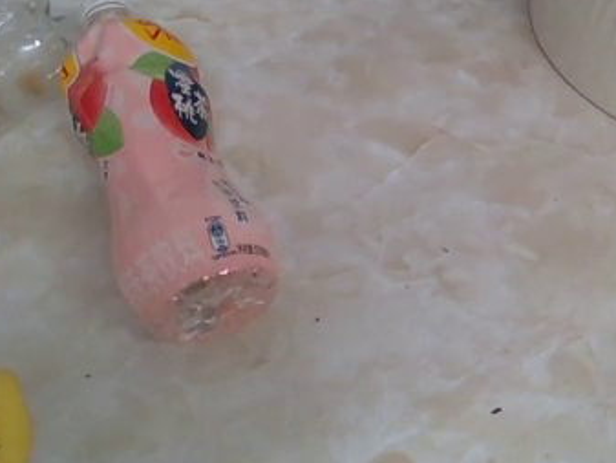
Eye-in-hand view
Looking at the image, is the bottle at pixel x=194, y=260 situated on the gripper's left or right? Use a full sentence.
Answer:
In the photo, the bottle at pixel x=194, y=260 is found to the left of the gripper.
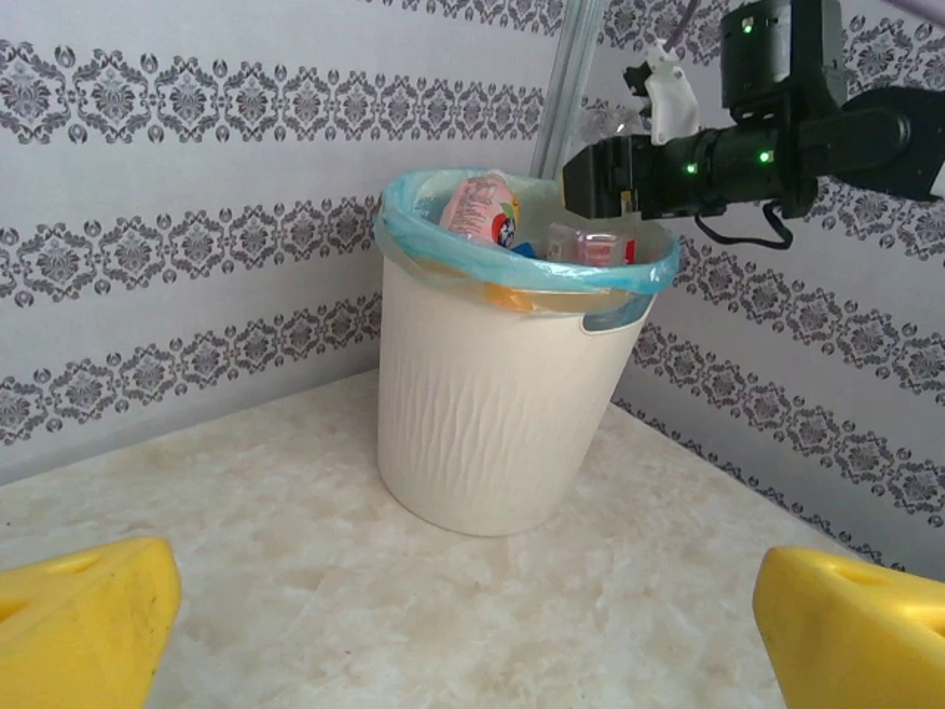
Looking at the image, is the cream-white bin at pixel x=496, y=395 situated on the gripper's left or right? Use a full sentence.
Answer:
In the photo, the cream-white bin at pixel x=496, y=395 is found to the right of the gripper.
